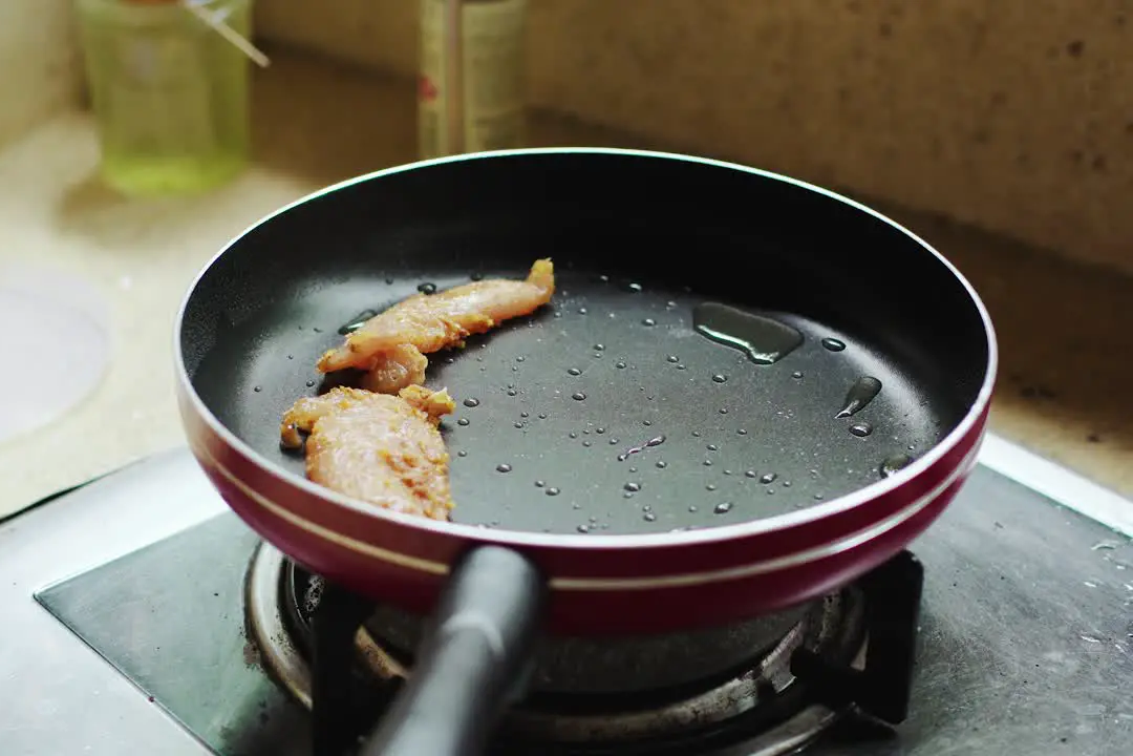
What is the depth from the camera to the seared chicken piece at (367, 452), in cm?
59.1
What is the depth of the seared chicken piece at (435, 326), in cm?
70.2
